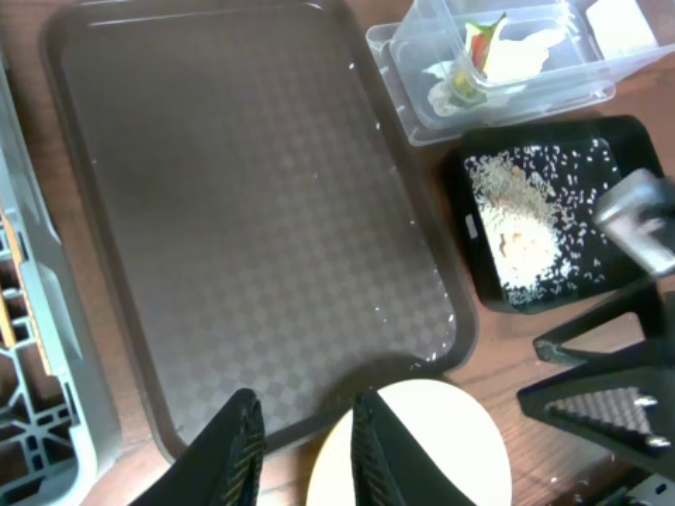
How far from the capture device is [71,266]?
1.085 ft

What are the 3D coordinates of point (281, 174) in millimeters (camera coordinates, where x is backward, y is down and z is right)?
(-414, -71, -51)

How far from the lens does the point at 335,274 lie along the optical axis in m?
0.411

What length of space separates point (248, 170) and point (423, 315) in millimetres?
209

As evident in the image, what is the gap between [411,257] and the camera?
0.444 metres

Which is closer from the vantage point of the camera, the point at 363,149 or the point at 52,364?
the point at 52,364

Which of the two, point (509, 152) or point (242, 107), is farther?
point (509, 152)

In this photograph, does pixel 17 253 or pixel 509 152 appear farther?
pixel 509 152

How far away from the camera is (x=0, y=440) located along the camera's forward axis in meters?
0.283

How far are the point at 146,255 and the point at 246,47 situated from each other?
8.81 inches

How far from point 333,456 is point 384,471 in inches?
13.25

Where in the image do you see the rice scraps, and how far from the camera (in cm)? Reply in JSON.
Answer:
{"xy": [523, 211], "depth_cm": 50.1}

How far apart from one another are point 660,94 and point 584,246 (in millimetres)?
286

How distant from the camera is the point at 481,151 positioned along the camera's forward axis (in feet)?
1.661

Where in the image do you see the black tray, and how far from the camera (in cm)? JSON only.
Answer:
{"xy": [613, 148], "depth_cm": 57.9}

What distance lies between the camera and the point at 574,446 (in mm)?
464

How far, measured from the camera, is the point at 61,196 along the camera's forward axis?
33.9 cm

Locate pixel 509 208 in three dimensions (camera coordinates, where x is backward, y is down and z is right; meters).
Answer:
(-0.495, -0.047, 0.180)

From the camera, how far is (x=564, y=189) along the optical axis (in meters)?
0.537
